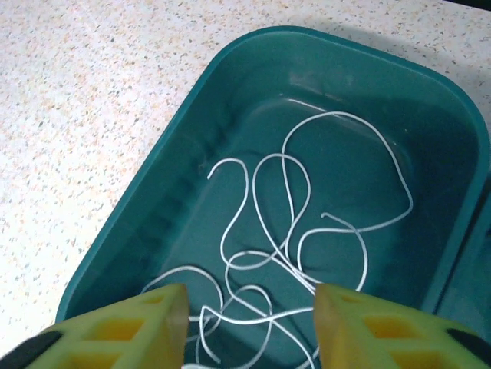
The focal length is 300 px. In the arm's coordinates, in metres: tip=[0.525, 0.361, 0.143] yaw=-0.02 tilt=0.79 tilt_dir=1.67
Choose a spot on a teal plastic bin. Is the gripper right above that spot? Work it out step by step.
Teal plastic bin: pixel (278, 76)
Going straight down, the gripper lands at: (272, 293)
Error right in the picture ≈ 0.013 m
Error up in the picture ≈ 0.147 m
Picture right, in the arm's axes = (cos(yaw), sin(yaw)) = (cos(-0.02), sin(-0.02)) = (1.000, -0.020)
Picture up, in the arm's axes = (-sin(yaw), cos(yaw)) = (0.020, 1.000)
Move = error right · picture right + error up · picture up = 0.013 · (1.000, -0.020) + 0.147 · (0.020, 1.000) = (0.016, 0.147) m
Goal = tip + move = (0.525, 0.361) + (0.016, 0.147) = (0.541, 0.508) m
Length of the move = √(0.016² + 0.147²) = 0.148 m
Lined up (within 0.02 m)? 0.148 ≥ 0.02, so no
